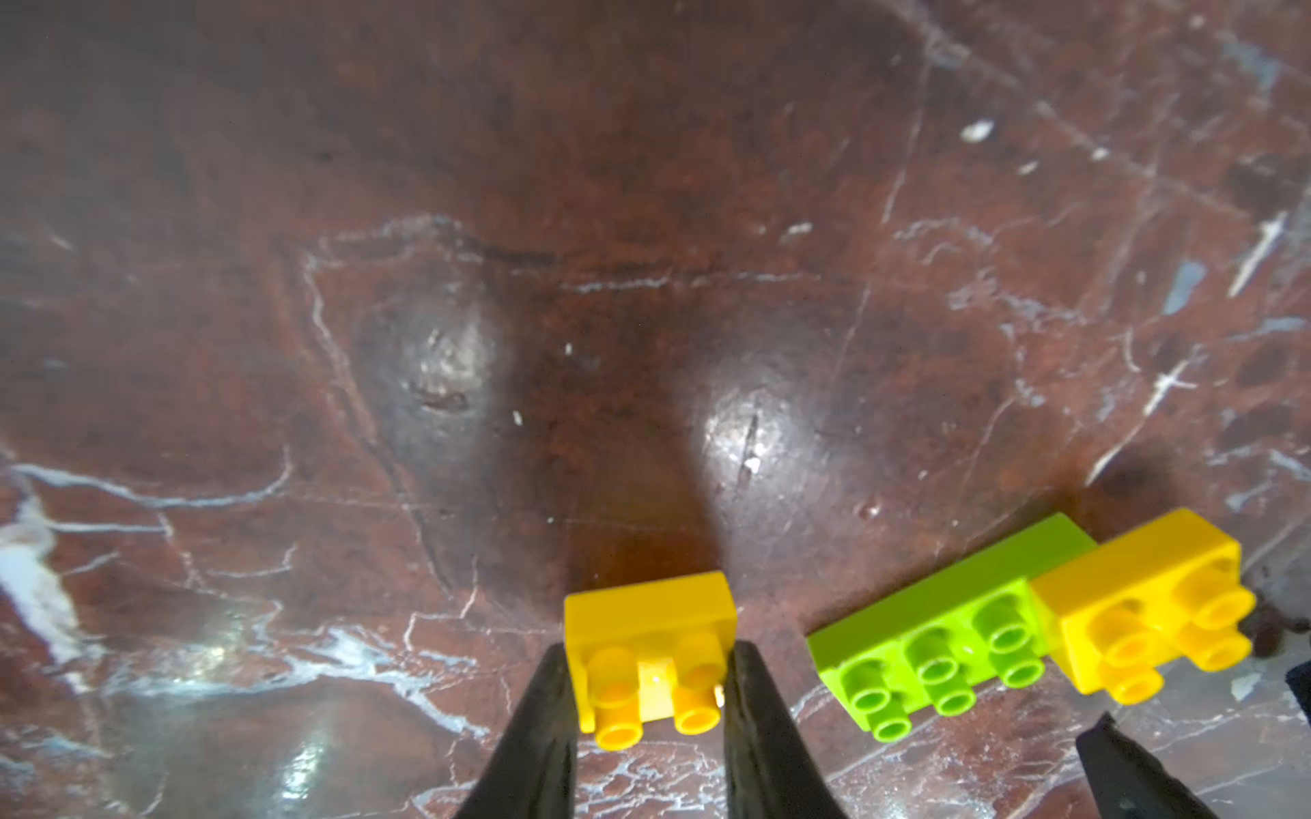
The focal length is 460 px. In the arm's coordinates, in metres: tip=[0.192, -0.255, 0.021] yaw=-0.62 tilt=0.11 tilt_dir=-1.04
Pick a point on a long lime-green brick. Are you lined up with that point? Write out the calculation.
Long lime-green brick: at (944, 601)
Going straight down, the gripper lands at: (655, 672)
Offset right in the image ≈ 0.064 m
Offset up in the image ≈ 0.006 m
Image right, in the arm's axes = (cos(yaw), sin(yaw)) = (cos(-0.62), sin(-0.62)) = (0.814, -0.581)
Image up, in the arm's axes = (-sin(yaw), cos(yaw)) = (0.581, 0.814)
Move = offset right × image right + offset up × image up = 0.064 × (0.814, -0.581) + 0.006 × (0.581, 0.814) = (0.056, -0.032) m
New position = tip + move = (0.192, -0.255) + (0.056, -0.032) = (0.248, -0.287) m
Distance to move = √(0.056² + (-0.032)²) = 0.064 m
Lined up (within 0.02 m)? 0.064 ≥ 0.02, so no
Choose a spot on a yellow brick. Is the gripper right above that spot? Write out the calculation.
Yellow brick: at (649, 635)
Going straight down, the gripper lands at: (655, 672)
Offset right in the image ≈ -0.001 m
Offset up in the image ≈ 0.017 m
Image right, in the arm's axes = (cos(yaw), sin(yaw)) = (cos(-0.62), sin(-0.62)) = (0.814, -0.581)
Image up, in the arm's axes = (-sin(yaw), cos(yaw)) = (0.581, 0.814)
Move = offset right × image right + offset up × image up = -0.001 × (0.814, -0.581) + 0.017 × (0.581, 0.814) = (0.009, 0.014) m
New position = tip + move = (0.192, -0.255) + (0.009, 0.014) = (0.201, -0.241) m
Distance to move = √(0.009² + 0.014²) = 0.017 m
Lined up (within 0.02 m)? 0.017 < 0.02, so yes
